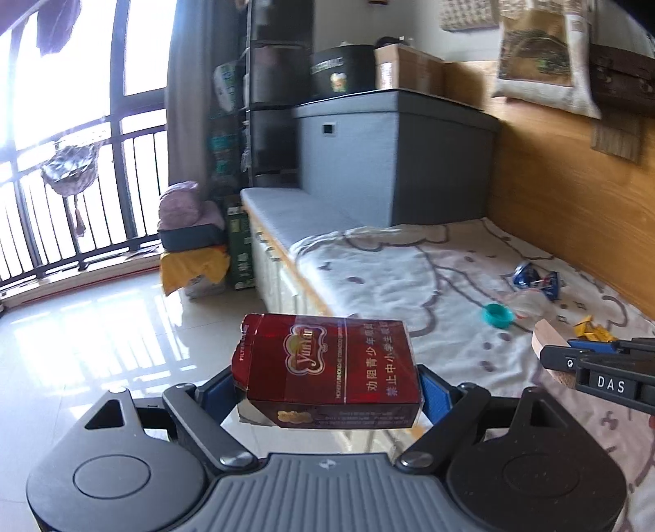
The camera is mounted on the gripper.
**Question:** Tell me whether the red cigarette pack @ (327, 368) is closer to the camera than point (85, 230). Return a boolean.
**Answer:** true

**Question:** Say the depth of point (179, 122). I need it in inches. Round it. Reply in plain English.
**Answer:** 55 inches or so.

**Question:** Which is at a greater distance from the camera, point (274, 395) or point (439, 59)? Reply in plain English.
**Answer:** I'd go with point (439, 59).

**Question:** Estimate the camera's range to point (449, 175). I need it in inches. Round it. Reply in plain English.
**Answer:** Maybe 27 inches.

